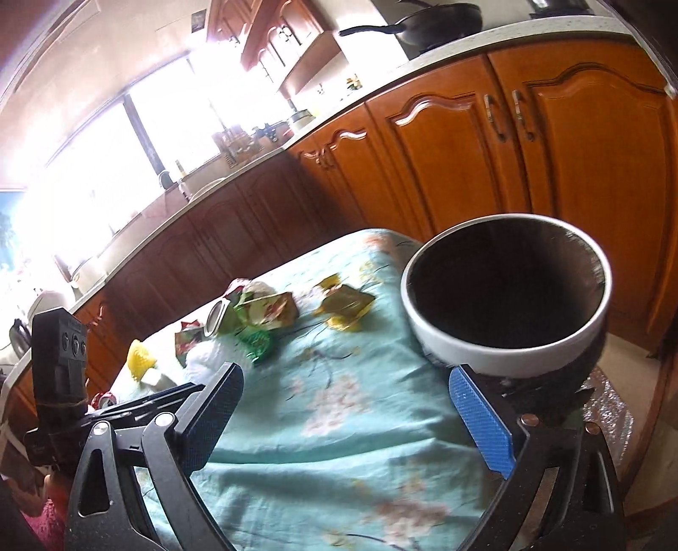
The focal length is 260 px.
Find the trash bin and give the pixel. Answer: (504, 356)
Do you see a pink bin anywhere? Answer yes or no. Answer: No.
